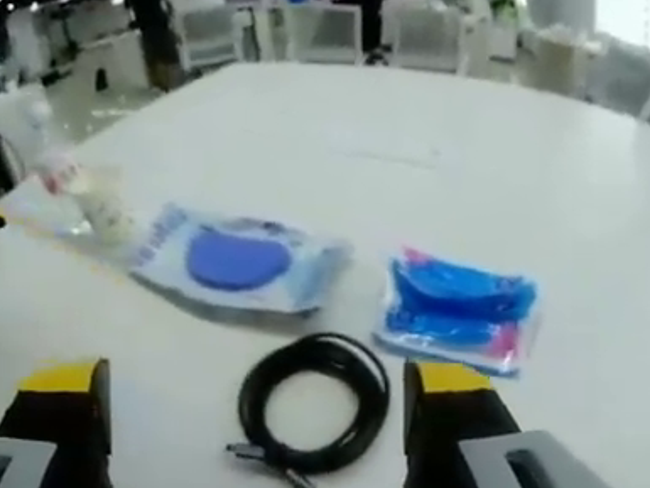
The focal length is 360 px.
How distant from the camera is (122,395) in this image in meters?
0.233

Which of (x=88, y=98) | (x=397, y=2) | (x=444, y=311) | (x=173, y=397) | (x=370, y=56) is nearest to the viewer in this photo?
(x=173, y=397)

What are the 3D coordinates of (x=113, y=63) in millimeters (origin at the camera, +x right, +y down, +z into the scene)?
(-2687, -2363, 3646)

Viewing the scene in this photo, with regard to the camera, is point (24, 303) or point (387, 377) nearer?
point (387, 377)

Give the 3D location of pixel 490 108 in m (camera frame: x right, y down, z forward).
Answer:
(0.391, -0.290, 0.717)

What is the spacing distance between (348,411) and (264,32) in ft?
13.180

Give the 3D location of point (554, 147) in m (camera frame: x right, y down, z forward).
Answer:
(0.453, -0.165, 0.571)

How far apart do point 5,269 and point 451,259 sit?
540mm

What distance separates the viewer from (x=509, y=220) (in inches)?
15.92

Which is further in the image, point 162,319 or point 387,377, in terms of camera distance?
point 162,319

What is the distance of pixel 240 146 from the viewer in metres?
0.571

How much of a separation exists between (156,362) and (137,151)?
0.466 meters

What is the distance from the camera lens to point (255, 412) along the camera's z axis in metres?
0.228

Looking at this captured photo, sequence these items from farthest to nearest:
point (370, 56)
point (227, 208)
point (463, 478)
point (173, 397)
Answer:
point (370, 56), point (227, 208), point (173, 397), point (463, 478)

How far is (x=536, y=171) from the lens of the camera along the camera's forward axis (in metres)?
0.500

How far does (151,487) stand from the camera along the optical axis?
181 millimetres

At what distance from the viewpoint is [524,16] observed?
2.415 m

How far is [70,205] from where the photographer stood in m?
0.442

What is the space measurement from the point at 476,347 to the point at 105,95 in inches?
193.03

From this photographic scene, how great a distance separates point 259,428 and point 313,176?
0.348 metres

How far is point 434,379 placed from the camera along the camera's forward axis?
0.092m

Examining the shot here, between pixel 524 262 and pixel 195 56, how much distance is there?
9.695 feet
